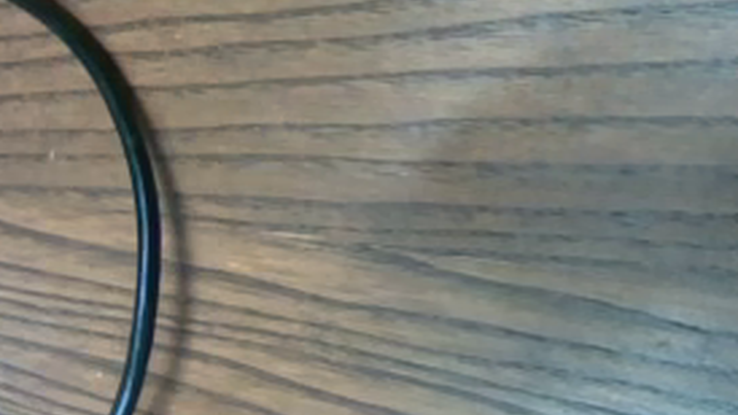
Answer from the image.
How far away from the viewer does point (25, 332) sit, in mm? 241
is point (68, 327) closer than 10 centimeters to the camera No
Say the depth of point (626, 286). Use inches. 6.1
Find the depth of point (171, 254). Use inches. 8.2
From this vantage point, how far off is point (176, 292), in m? 0.211
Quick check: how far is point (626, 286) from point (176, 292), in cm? 10.6
